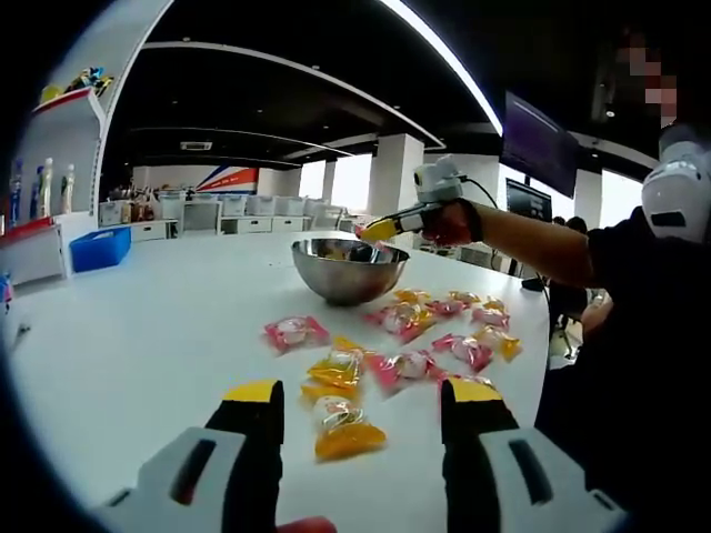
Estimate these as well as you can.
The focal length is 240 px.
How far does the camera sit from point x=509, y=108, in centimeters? 65.5 centimeters
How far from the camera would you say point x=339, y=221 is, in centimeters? 299.7 centimeters
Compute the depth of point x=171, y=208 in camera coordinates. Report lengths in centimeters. 156.1 centimeters
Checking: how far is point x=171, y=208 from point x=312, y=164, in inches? 204.4 inches
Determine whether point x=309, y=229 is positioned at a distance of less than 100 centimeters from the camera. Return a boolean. false
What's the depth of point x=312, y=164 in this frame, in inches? 241.2 inches
